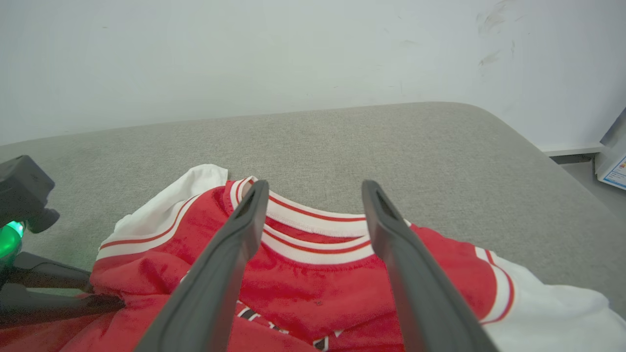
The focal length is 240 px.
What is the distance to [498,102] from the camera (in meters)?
0.619

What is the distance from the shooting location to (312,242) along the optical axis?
212mm

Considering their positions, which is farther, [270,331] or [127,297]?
[127,297]

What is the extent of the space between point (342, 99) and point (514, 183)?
41.5 centimetres

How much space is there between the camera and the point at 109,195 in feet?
0.940

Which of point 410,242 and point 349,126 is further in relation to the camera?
point 349,126

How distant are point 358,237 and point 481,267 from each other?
0.310ft

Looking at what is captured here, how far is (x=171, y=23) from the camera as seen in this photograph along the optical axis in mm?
480

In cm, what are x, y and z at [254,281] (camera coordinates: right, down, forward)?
(-4.5, 8.4, 18.5)

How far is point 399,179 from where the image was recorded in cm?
27.8

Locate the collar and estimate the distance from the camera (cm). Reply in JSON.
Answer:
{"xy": [317, 229], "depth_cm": 22.3}

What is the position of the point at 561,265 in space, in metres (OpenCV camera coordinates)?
(0.220, 0.081, 0.198)

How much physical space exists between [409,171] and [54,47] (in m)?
0.771

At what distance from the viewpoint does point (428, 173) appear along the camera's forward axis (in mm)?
285

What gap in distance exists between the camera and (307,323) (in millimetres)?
158

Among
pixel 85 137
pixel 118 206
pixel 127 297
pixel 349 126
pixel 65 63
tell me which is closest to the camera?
pixel 127 297

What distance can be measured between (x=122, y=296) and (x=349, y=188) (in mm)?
221

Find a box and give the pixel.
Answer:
(613, 168)

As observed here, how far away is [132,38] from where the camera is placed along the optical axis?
0.493 m
